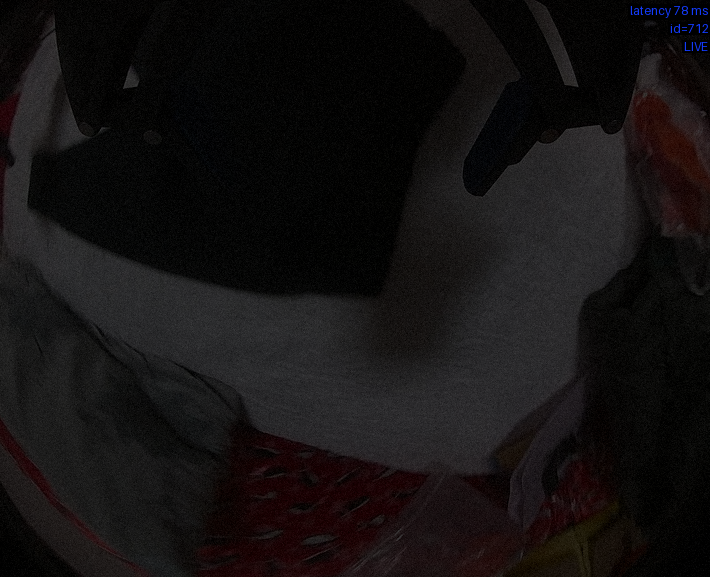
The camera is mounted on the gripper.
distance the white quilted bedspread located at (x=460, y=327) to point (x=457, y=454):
0.242 m
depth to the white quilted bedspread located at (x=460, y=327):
0.237 m
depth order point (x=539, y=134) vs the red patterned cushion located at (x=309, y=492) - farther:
the red patterned cushion located at (x=309, y=492)
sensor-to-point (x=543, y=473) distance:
0.242 m
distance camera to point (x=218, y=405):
0.249 m
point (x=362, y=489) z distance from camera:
0.291 m
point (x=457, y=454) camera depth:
0.328 m
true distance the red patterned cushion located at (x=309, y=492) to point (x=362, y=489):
0.072 m
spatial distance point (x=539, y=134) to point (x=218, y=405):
0.332 m
